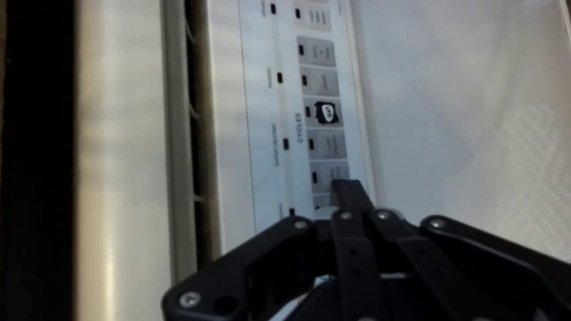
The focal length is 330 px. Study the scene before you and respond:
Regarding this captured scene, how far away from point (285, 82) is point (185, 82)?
0.174 feet

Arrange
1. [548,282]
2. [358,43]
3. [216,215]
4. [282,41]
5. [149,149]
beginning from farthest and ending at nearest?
[358,43]
[282,41]
[216,215]
[149,149]
[548,282]

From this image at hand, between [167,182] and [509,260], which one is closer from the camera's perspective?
[509,260]

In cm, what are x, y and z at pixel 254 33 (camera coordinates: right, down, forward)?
(-1.8, -6.9, 17.5)

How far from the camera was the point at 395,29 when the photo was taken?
253 millimetres

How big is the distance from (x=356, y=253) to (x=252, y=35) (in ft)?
0.420

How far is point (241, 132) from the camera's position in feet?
0.543

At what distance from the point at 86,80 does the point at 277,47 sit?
9.4 cm

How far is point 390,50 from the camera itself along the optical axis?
9.67 inches

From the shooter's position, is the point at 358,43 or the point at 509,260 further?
the point at 358,43

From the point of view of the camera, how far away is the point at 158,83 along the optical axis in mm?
140

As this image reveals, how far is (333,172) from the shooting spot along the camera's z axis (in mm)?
187

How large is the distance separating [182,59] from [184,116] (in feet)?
0.092

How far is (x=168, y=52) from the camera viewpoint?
149mm

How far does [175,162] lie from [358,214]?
8.1 cm

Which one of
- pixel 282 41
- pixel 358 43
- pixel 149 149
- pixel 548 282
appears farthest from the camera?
pixel 358 43

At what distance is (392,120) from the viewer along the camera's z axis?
0.235 m

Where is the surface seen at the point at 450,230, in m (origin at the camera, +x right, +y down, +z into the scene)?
(0.057, 0.024, 0.116)

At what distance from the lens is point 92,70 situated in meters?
0.129

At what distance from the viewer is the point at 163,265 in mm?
130

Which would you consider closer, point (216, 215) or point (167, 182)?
point (167, 182)

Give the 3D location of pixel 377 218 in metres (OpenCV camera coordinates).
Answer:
(0.034, 0.022, 0.125)

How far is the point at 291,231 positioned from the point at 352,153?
93 mm
